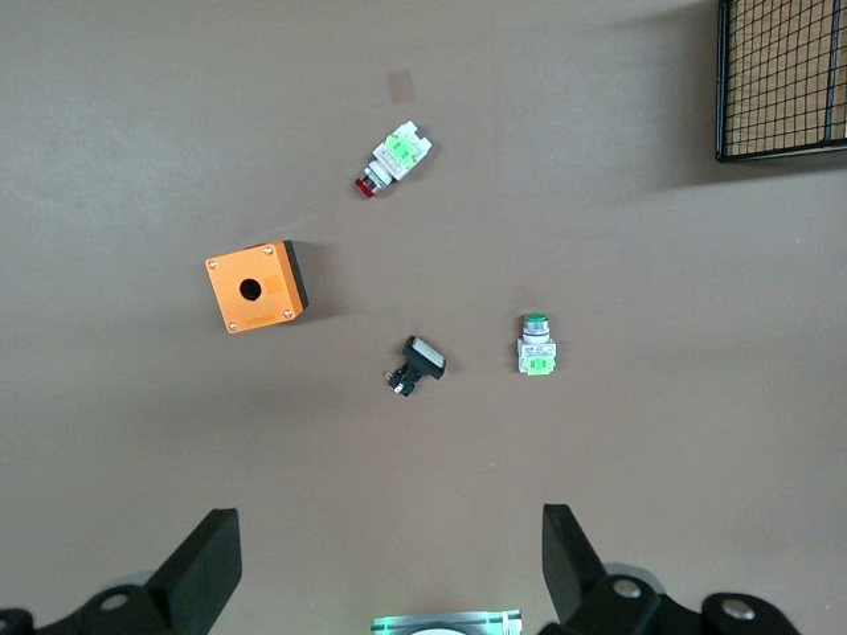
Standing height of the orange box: 6.5 centimetres
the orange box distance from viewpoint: 50.3 centimetres
